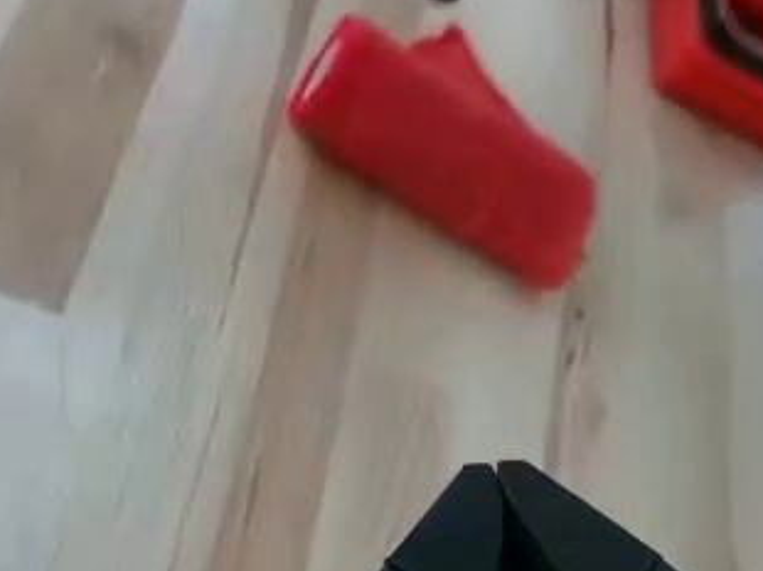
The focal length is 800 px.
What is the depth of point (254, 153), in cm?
27.3
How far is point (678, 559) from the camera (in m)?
0.31
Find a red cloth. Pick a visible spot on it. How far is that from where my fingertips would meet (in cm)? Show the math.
Where the fingertips would meet: at (502, 501), depth ≈ 11.0 cm
Red cloth: at (399, 107), depth ≈ 27.1 cm
Forward = object depth − fingertip depth = 27.1 − 11.0 = 16.1 cm
Right of the fingertips ≈ -2.0 cm
Down from the fingertips ≈ -10.6 cm
Total distance = √(forward² + right² + down²) = √(16.1² + (-2.0)² + (-10.6)²) = 19.4 cm
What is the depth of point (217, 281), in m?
0.25
